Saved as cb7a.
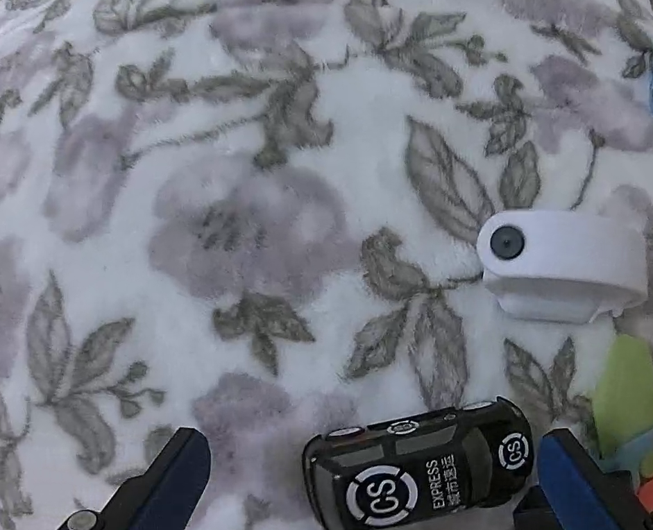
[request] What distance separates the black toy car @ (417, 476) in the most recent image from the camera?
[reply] 10.1 centimetres
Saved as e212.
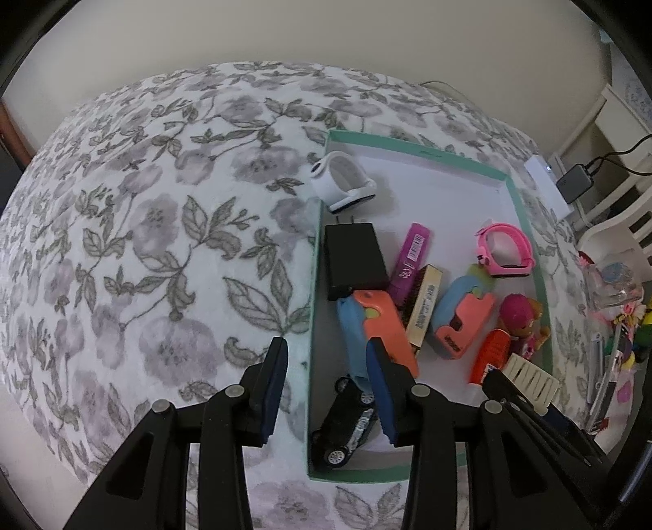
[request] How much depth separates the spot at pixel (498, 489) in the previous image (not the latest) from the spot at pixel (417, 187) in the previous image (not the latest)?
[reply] 4.3 centimetres
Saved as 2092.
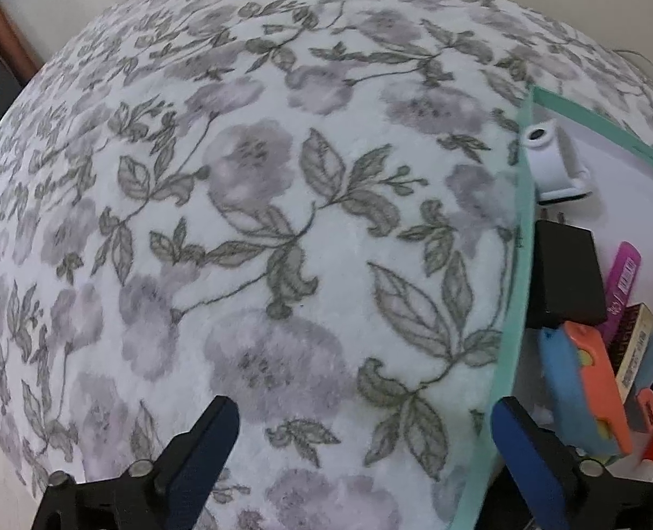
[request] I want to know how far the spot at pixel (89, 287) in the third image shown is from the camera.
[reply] 18.7 centimetres
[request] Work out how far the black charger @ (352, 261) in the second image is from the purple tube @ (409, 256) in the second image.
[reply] 5.6 centimetres
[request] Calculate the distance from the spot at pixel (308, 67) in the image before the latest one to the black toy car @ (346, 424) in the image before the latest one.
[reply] 49.7 centimetres
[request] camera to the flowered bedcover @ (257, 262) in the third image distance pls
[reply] 17.7 centimetres
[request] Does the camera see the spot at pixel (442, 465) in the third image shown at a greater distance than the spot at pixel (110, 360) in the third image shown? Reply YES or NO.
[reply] NO
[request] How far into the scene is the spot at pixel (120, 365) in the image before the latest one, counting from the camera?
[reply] 15.6 centimetres
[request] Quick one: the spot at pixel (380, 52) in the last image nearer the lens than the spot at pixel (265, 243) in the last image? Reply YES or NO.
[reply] NO
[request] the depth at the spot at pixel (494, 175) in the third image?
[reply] 18.2 centimetres
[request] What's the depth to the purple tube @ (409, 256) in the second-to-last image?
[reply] 19.6 centimetres
